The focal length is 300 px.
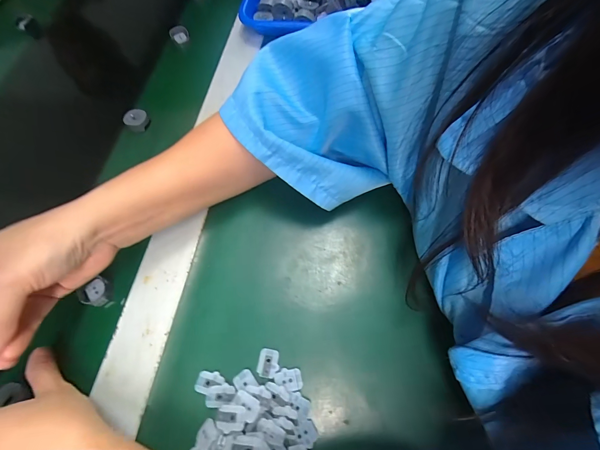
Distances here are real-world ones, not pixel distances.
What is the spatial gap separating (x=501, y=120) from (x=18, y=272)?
0.299 meters

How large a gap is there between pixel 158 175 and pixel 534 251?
266mm

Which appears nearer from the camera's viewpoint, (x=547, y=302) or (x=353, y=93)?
(x=547, y=302)

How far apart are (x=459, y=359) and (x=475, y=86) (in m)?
0.162

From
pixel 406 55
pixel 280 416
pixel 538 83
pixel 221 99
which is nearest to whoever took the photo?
pixel 538 83

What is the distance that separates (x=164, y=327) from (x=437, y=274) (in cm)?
23.4

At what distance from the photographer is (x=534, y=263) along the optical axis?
0.569ft

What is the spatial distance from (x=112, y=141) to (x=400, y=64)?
45.9 centimetres

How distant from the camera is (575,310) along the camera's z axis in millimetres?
152

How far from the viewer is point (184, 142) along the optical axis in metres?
0.253

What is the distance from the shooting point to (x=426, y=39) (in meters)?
0.178

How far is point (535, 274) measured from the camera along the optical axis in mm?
173

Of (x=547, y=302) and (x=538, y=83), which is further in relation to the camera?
(x=547, y=302)

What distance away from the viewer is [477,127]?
0.156m

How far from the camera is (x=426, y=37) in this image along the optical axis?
0.178m

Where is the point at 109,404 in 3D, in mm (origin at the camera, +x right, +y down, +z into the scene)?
(-154, 144, 238)

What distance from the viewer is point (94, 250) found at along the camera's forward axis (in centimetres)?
22.4

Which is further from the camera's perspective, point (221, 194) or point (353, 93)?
point (221, 194)

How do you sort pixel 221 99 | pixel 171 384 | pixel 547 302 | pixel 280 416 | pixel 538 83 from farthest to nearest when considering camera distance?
pixel 221 99, pixel 171 384, pixel 280 416, pixel 547 302, pixel 538 83

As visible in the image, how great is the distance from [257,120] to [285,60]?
6.3cm

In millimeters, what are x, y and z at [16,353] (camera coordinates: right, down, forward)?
(-195, 88, 203)

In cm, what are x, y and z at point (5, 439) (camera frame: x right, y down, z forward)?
(-17.9, 13.0, 18.0)

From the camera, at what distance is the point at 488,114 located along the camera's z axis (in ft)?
0.497
